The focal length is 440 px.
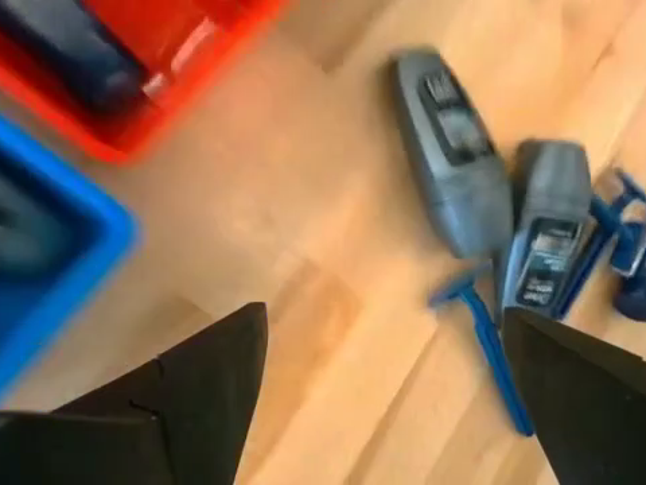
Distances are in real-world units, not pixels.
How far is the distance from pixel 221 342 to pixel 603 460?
6.9 centimetres

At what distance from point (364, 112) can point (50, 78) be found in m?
0.136

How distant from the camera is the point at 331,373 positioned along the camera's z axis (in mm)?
220

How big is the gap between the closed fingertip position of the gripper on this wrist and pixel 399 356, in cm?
13.4

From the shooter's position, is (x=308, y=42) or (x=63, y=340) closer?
(x=63, y=340)

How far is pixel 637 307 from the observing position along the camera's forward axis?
27.0 centimetres

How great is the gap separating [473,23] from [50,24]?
0.210m

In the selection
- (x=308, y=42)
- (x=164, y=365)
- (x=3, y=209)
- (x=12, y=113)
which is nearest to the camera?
(x=164, y=365)

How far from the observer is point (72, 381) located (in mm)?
183

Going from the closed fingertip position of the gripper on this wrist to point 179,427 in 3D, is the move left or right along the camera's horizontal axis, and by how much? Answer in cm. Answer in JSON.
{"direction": "left", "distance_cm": 3.7}

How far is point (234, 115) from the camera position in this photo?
0.204 m

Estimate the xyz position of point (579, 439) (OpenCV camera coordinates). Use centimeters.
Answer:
(4.6, 3.5, 7.4)

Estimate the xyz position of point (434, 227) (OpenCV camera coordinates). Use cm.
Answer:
(5.7, -0.8, 21.9)

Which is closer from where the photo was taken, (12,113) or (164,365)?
(164,365)

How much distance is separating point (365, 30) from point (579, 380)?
0.667ft

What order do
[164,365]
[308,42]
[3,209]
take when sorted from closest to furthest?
1. [164,365]
2. [3,209]
3. [308,42]

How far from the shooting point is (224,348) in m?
0.080

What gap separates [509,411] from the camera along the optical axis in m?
0.254

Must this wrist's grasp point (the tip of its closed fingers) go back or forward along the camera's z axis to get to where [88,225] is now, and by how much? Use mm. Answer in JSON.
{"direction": "forward", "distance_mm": 31}

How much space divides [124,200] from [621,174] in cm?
30.6

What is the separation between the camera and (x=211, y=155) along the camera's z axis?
200 millimetres

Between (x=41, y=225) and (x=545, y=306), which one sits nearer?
(x=41, y=225)

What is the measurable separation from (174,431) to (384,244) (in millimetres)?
177

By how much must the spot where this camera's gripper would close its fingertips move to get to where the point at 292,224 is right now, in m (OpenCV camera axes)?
(-0.031, -0.029, 0.104)

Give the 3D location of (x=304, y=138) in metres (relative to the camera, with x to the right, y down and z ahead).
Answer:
(-0.009, -0.051, 0.215)

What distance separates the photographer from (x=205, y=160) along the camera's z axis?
0.199m

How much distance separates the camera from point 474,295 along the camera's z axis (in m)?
0.235
